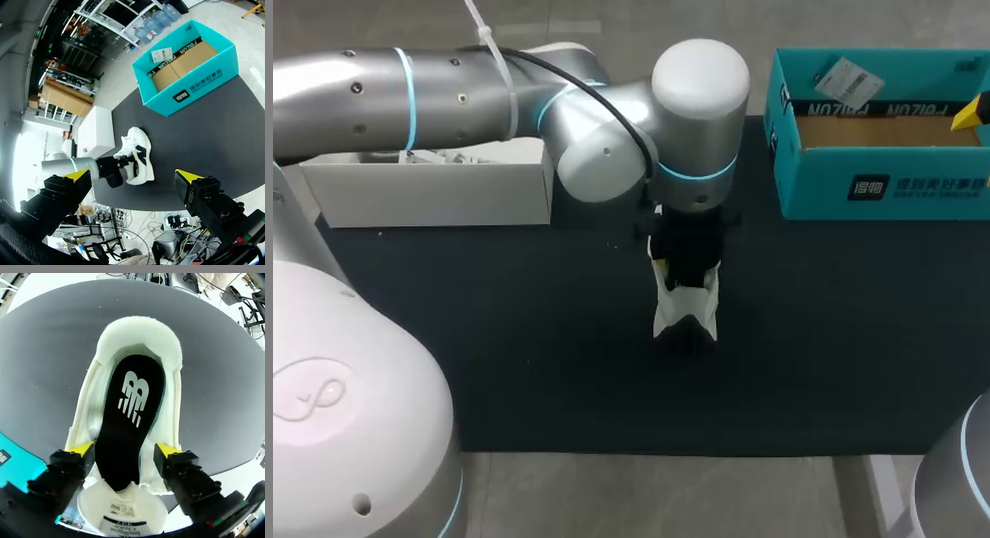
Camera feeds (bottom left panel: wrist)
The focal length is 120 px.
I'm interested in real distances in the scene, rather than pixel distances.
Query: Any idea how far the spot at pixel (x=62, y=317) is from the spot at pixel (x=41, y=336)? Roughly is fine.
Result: About 5 centimetres
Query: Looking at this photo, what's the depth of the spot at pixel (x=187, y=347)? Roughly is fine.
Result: About 15 centimetres
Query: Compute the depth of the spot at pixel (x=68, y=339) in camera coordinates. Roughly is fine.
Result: About 14 centimetres
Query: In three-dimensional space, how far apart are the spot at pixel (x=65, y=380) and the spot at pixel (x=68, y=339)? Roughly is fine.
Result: About 7 centimetres
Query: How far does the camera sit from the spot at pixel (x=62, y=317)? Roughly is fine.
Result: About 13 centimetres
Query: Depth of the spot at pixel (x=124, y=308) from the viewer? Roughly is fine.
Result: About 13 centimetres
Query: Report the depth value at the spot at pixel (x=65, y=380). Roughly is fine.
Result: About 16 centimetres
